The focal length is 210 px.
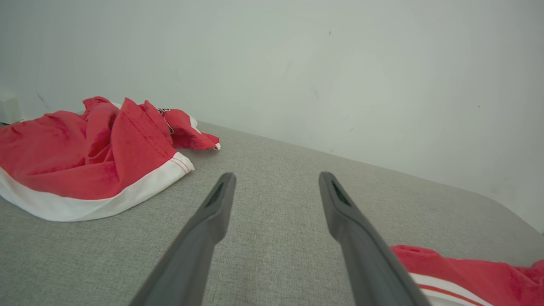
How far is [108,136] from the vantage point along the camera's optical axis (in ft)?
0.711

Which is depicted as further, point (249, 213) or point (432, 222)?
point (432, 222)

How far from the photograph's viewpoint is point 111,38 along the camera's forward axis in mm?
569

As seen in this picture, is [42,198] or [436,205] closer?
[42,198]

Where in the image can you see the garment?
(467,272)

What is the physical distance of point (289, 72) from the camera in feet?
2.018

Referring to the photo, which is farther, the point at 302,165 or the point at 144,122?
the point at 302,165

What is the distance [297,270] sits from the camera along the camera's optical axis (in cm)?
19.3

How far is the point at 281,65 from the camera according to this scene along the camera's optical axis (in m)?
0.605

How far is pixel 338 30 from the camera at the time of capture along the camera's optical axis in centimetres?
56.4

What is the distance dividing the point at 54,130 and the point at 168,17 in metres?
0.480

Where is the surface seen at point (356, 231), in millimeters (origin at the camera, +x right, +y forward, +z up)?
(29, 71, -24)

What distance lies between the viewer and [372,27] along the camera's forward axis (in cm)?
56.0

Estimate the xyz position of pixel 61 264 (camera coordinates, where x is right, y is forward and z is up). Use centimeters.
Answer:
(-16.1, 15.1, -7.8)

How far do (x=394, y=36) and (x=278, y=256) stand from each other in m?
0.674

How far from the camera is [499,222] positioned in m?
0.397

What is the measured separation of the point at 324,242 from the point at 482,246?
279mm

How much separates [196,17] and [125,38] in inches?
8.65
